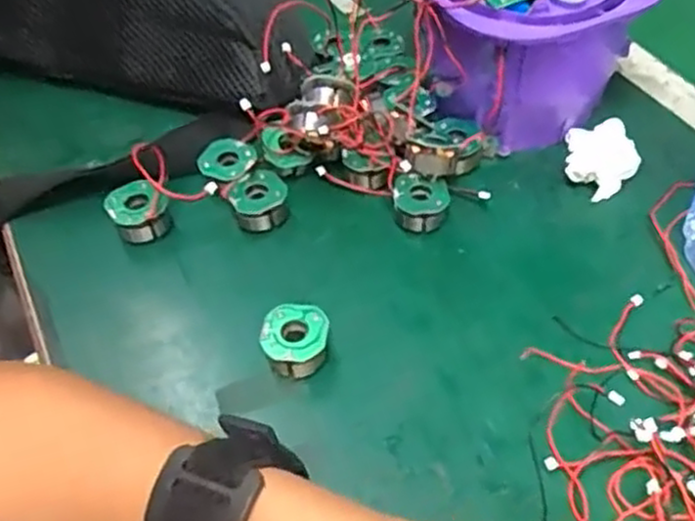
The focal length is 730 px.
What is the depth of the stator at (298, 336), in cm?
34.7
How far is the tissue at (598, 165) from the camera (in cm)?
44.0
